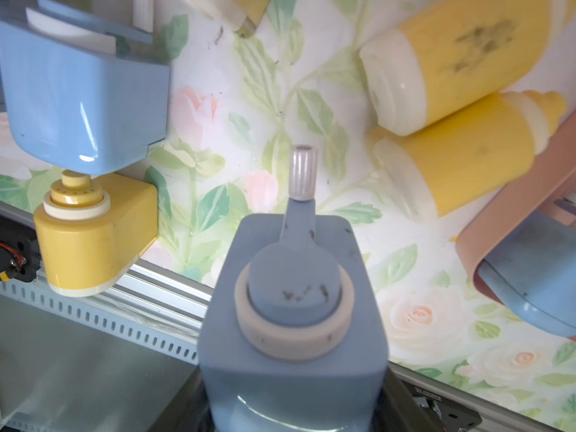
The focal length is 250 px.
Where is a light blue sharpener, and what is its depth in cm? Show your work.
Pixel: (85, 100)
Edges: (55, 164), (87, 49)
Apparent span = √((87 − 55)² + (164 − 49)²) = 119 px
True span ≈ 6.2 cm
Depth = focal length × true span / apparent span = 250 × 6.2 / 119 = 13.0 cm
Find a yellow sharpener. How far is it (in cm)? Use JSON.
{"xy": [95, 217], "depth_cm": 16.8}
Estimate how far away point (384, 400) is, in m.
0.073
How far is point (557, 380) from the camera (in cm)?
31.9
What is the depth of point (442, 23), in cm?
10.0
